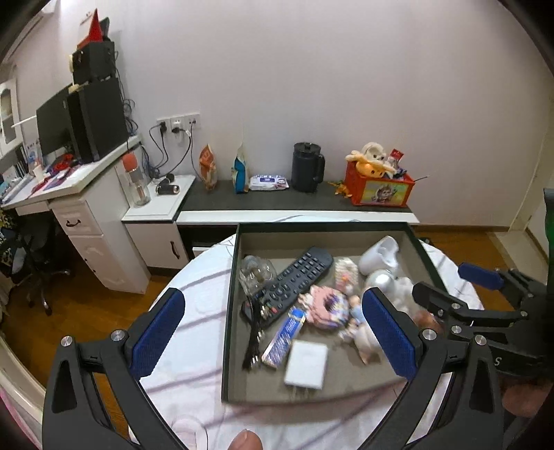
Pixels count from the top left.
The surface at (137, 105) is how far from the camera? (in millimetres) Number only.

832

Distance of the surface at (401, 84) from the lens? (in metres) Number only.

0.775

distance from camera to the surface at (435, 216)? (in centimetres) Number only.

134.5

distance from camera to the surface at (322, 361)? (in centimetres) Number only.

18.6

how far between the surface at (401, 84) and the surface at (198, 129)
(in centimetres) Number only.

110.2

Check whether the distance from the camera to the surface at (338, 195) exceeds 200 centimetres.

no

